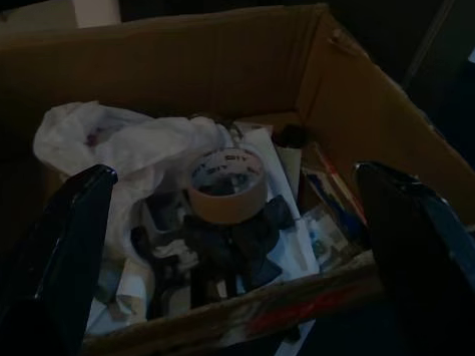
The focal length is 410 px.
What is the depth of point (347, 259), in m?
0.414
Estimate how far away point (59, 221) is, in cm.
7.7
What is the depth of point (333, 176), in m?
0.501
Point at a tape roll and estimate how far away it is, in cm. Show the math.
Location: (226, 185)
Edges: (188, 186), (266, 186)
Size in pixels = 266 - 188 = 78 px
Real size ≈ 7.7 cm
Depth = focal length · real size / size in pixels = 410 · 7.7 / 78 = 40.5 cm
